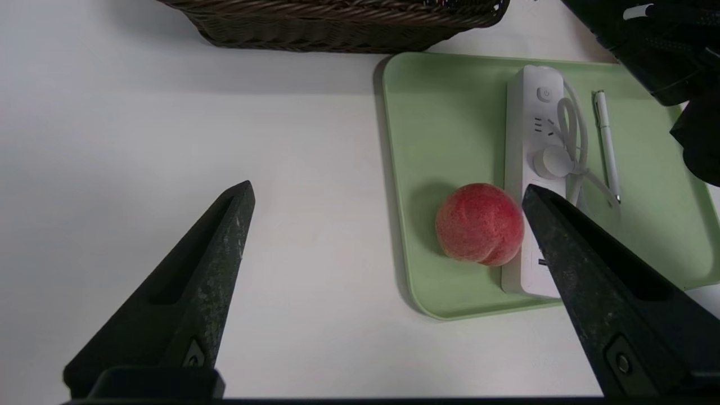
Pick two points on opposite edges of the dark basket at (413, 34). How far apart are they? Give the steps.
True span ≈ 24.5 cm
Edges: (196, 26), (487, 26)
Span in the image = 487 − 196 = 291 px
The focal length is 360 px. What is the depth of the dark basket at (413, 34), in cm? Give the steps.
Distance = focal length × true span / span in the image = 360 × 24.5 / 291 = 30.3 cm
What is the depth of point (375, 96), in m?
0.37
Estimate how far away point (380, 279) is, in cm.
32.3
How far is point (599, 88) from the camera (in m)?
0.43
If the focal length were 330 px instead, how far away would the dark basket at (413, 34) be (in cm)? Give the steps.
Distance = focal length × true span / span in the image = 330 × 24.5 / 291 = 27.8 cm
